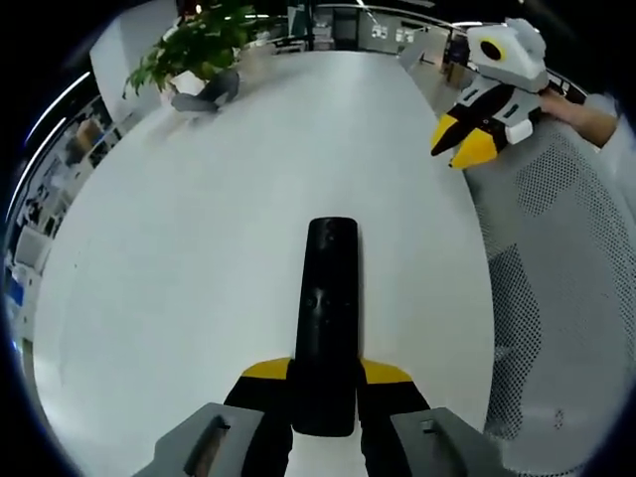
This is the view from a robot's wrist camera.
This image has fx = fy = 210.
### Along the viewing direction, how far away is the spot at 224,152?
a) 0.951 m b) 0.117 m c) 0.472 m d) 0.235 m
d

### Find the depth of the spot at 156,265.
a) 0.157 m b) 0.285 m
a

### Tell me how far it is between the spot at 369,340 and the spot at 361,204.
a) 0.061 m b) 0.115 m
b

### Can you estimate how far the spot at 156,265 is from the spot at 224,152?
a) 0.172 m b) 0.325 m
a

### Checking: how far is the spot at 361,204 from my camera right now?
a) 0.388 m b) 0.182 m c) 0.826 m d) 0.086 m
b

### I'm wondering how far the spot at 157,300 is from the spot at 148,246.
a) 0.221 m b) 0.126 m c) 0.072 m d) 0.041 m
c

